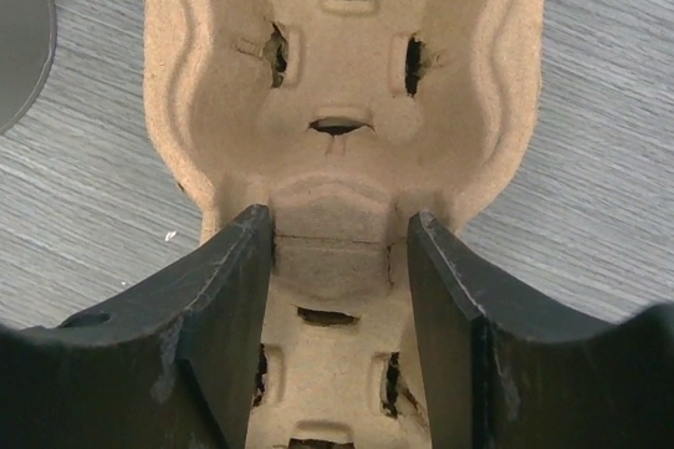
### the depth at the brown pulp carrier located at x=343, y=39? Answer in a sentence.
The range from the camera to the brown pulp carrier located at x=343, y=39 is 18.2 cm.

